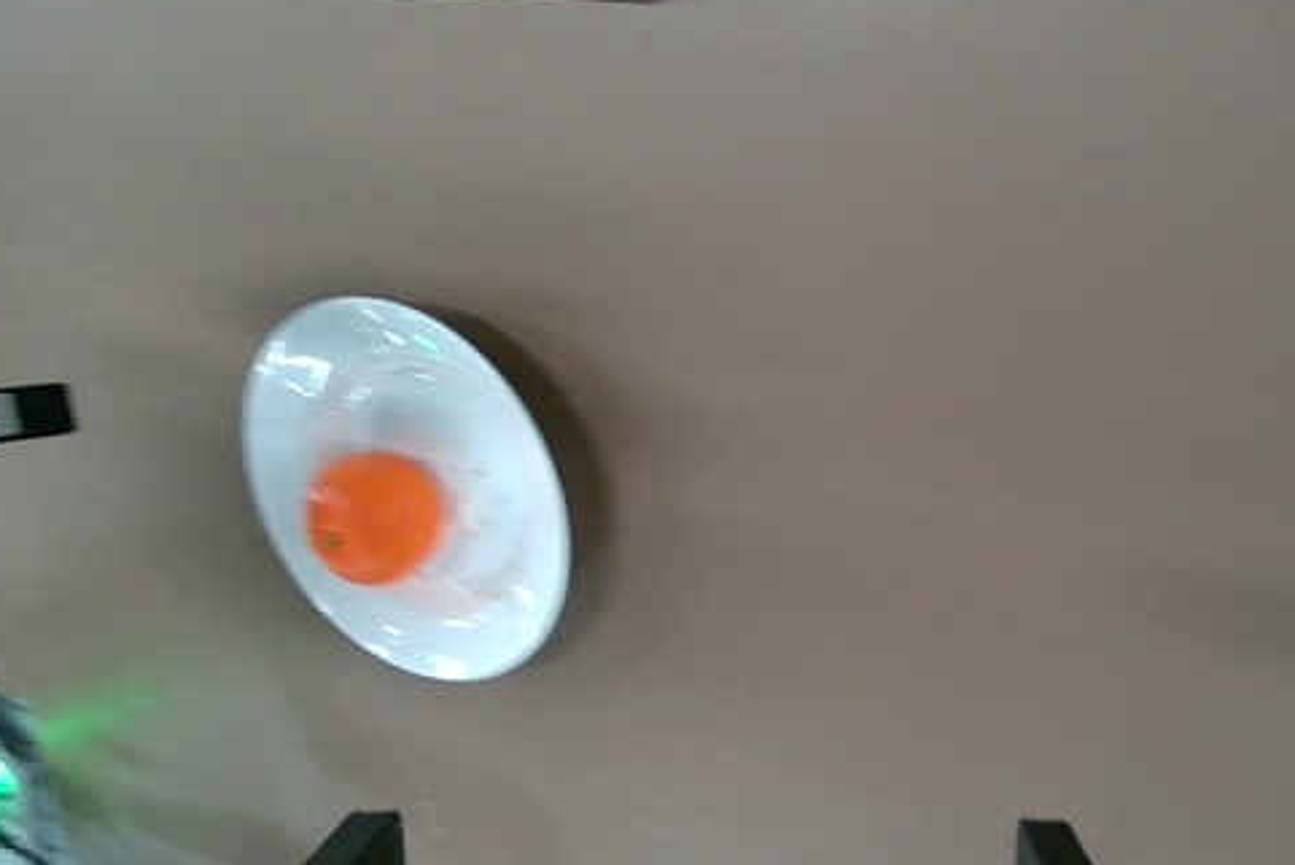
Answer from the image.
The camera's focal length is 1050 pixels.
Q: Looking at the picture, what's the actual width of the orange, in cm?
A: 7.2cm, roughly.
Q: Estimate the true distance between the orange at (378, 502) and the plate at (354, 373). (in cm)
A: ~7.8cm
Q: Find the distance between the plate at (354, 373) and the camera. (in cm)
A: Looks like 58.3cm.
